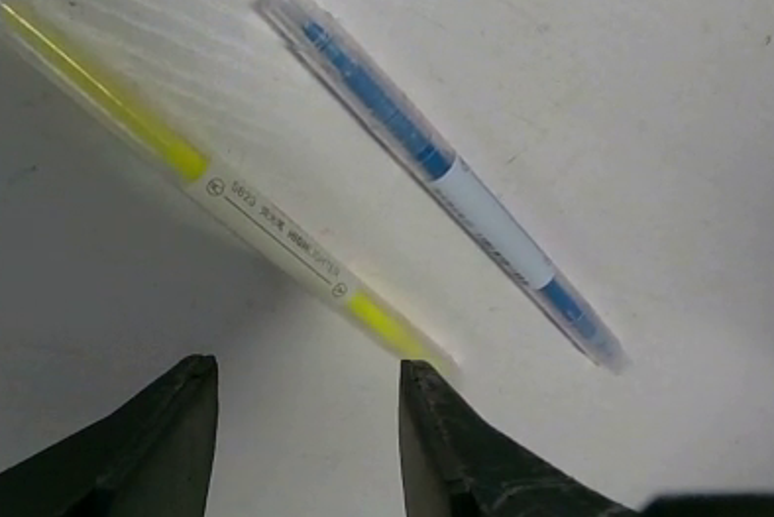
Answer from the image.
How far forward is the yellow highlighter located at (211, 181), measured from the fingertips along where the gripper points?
0.038m
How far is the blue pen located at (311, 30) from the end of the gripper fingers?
0.066m
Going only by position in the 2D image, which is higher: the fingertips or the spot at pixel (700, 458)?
the fingertips
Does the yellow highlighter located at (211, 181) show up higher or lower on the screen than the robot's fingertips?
higher
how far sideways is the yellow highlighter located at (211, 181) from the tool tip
left: 0.020m
